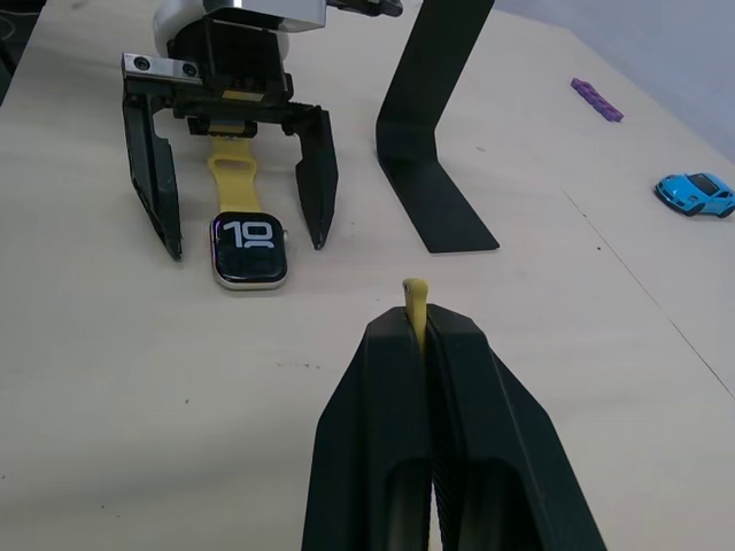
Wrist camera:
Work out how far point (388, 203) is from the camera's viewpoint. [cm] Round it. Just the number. 30
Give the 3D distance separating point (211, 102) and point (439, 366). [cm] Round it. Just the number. 19
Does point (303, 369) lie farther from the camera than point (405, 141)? No
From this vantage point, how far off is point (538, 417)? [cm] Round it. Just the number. 7
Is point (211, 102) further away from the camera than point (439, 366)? Yes
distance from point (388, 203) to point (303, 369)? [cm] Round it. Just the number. 14
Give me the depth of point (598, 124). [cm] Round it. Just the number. 54
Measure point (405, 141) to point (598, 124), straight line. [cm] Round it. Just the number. 33
